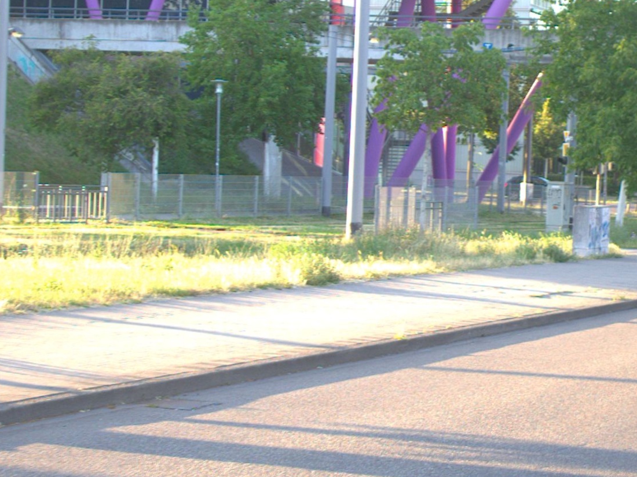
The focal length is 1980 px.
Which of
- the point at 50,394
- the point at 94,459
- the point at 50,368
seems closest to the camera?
the point at 94,459

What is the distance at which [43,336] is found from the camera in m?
16.3

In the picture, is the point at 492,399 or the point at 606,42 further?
the point at 606,42

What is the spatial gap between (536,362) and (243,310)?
376 cm

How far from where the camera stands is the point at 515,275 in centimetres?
2897

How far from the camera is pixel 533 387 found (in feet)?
49.8

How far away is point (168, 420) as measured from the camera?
41.0ft

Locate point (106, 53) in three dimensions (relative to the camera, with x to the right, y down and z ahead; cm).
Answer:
(-715, -620, 6673)

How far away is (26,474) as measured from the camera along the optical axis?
10074 millimetres

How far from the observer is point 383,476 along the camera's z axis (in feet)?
33.8

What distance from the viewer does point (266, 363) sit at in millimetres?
15777

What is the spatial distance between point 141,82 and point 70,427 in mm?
48731

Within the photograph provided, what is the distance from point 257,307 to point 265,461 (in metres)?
9.72

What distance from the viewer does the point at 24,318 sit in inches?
699

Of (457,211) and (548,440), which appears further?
(457,211)

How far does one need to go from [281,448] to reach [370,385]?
11.9ft

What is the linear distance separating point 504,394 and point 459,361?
2.75 m

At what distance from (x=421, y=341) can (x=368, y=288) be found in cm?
558

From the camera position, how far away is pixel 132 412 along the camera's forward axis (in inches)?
507

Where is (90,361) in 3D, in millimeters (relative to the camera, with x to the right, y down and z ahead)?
(-1697, 907, 14767)

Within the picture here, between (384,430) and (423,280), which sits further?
(423,280)

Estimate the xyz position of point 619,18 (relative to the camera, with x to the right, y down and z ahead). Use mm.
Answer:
(8554, -6214, 56159)

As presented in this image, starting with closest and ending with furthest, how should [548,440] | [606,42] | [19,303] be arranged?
[548,440]
[19,303]
[606,42]
